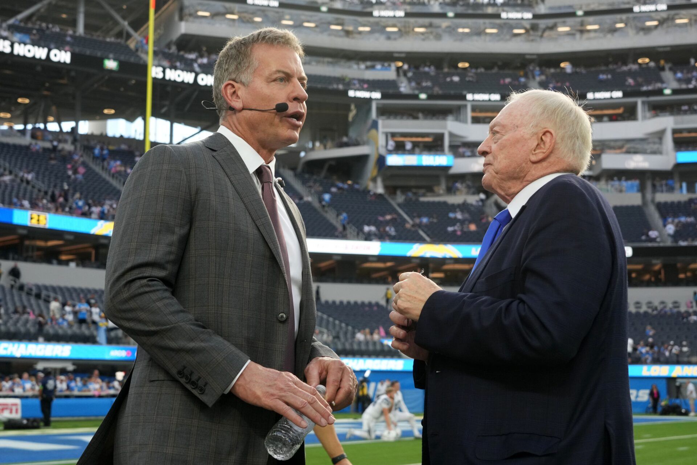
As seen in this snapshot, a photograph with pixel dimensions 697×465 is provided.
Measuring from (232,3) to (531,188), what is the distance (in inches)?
1980

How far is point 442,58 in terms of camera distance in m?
55.9

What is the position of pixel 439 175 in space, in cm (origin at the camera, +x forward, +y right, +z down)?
(5053, 627, -390)

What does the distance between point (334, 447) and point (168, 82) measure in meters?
36.3

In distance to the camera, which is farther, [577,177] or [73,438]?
[73,438]

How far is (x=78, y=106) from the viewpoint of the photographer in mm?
43375

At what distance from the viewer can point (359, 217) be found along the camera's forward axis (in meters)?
44.0

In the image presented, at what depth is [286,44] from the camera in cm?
290

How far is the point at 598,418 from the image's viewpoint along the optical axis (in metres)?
2.38

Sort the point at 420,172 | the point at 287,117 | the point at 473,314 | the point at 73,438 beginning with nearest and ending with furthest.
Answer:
the point at 473,314 → the point at 287,117 → the point at 73,438 → the point at 420,172

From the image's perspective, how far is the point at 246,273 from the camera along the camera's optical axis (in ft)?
8.38

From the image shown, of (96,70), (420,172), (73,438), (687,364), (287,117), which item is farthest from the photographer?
(420,172)

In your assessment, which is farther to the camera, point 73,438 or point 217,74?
point 73,438

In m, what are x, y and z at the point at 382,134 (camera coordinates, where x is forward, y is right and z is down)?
(48.56, 2.22, -6.43)

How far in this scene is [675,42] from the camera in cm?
5250

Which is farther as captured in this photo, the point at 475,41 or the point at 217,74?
the point at 475,41

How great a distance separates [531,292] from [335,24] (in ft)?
172

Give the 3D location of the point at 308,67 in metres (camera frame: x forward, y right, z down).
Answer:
(51.97, -2.86, -11.68)

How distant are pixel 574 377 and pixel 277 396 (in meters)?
0.97

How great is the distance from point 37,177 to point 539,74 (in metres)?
35.7

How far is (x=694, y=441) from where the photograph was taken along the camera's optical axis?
15195 millimetres

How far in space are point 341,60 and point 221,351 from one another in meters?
52.3

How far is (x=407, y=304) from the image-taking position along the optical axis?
8.67ft
